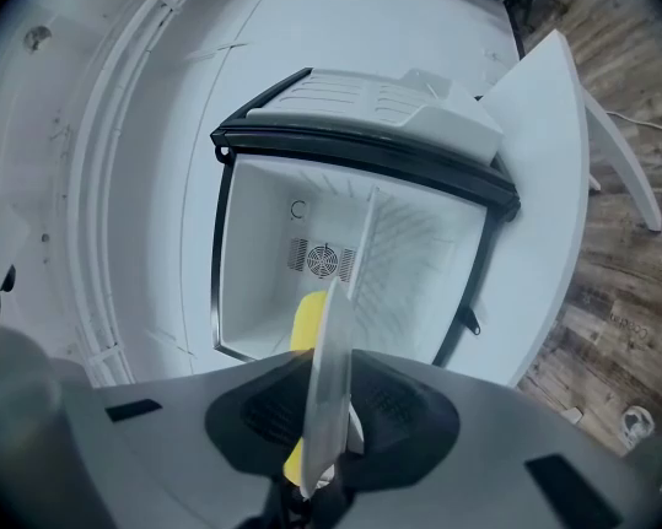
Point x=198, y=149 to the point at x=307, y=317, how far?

1.386 metres.

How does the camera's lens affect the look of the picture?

The wide-angle lens makes straight edges look curved, especially towards the sides.

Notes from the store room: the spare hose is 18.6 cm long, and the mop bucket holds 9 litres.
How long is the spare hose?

18.6 cm

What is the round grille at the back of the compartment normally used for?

It covers a fan while letting air pass through.

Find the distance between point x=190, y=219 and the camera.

1.041 metres.

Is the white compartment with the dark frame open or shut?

Open

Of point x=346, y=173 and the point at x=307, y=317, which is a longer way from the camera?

Point x=346, y=173.

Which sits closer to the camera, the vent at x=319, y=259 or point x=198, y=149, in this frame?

The vent at x=319, y=259.

